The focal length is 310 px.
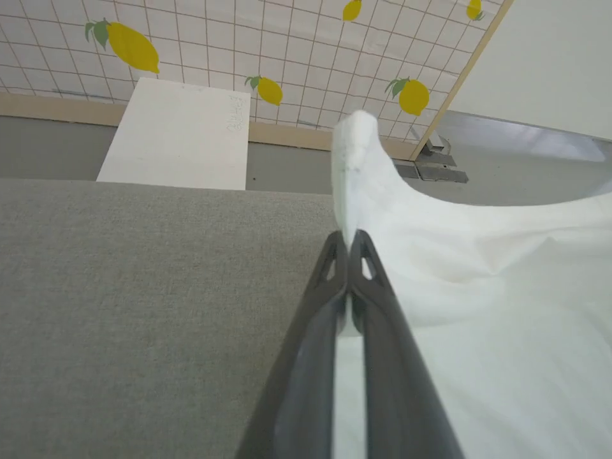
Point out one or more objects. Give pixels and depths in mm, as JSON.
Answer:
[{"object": "freestanding panel", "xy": [196, 44], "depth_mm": 603}, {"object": "plain white block", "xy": [178, 133], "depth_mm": 592}, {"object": "wall", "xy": [599, 57], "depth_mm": 832}, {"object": "desk", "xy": [88, 300], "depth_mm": 203}, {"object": "bare grey floor", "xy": [6, 144], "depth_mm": 681}]

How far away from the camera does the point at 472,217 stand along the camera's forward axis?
23.1 cm

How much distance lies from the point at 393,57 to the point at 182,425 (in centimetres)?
70.6

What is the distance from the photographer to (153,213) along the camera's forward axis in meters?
0.252

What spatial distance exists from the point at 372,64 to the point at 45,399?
0.708 metres

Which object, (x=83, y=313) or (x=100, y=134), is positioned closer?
(x=83, y=313)

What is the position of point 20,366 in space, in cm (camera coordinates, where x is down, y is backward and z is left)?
(7.4, -17.8, 15.4)

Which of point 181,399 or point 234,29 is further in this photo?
point 234,29

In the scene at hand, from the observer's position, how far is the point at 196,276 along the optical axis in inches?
8.81

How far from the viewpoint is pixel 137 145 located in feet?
1.839

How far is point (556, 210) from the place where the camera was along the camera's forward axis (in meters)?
0.238

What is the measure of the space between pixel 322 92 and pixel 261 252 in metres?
0.569

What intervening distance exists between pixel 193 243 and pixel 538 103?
1.220 metres

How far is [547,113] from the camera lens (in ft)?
3.317

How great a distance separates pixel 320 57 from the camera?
63.5cm

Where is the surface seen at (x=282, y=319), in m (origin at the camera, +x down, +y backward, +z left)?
(0.060, -0.214, 0.016)

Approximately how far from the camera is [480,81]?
0.892m

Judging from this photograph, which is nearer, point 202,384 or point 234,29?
point 202,384
